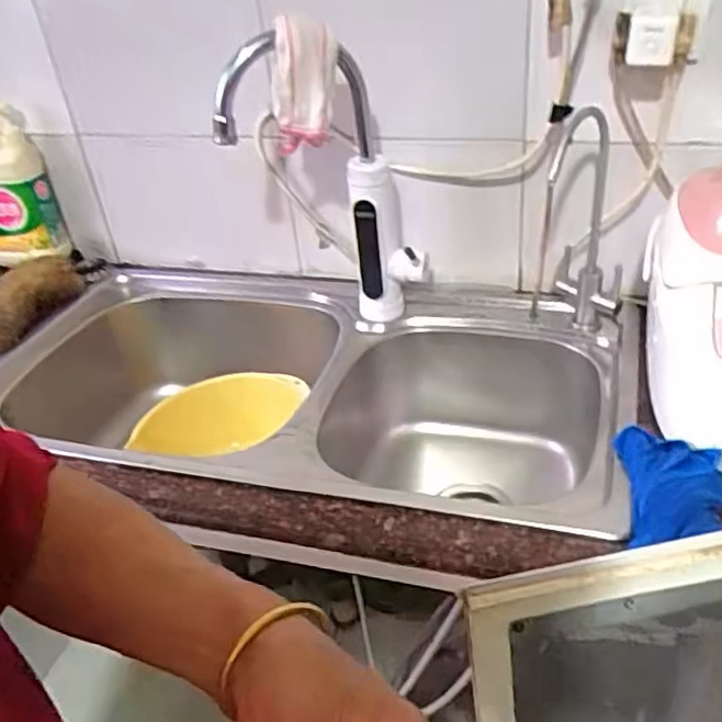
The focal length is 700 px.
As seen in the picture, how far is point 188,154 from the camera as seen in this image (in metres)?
1.070

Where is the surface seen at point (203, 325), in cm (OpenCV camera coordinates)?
(-24.7, -5.5, 111.8)

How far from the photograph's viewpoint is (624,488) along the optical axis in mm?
641

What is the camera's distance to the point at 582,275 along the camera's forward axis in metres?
0.873

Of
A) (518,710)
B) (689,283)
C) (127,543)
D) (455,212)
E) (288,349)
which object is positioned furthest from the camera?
(288,349)

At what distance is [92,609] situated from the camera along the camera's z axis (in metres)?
0.358

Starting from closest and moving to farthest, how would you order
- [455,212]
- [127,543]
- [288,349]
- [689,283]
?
[127,543] < [689,283] < [455,212] < [288,349]

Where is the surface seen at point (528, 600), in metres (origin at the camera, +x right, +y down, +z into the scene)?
(0.094, 0.135, 0.384)

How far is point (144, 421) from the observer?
107.9 cm

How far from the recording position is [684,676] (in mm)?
765

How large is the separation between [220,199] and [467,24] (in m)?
0.430

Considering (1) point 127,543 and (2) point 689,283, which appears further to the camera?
(2) point 689,283

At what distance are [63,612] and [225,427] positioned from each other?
67.2 cm

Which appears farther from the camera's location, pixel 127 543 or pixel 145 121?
pixel 145 121

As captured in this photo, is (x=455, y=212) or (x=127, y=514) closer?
(x=127, y=514)

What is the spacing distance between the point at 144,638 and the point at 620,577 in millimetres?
258

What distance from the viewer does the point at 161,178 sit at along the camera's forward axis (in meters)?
1.102

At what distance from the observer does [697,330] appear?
607mm

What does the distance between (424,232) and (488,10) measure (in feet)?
0.956

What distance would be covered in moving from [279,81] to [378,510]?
0.470 metres

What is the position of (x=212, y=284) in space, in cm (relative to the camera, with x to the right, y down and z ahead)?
(-23.5, -11.9, 113.0)

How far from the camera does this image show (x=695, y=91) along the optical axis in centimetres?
89.9

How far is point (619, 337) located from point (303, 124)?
1.513ft
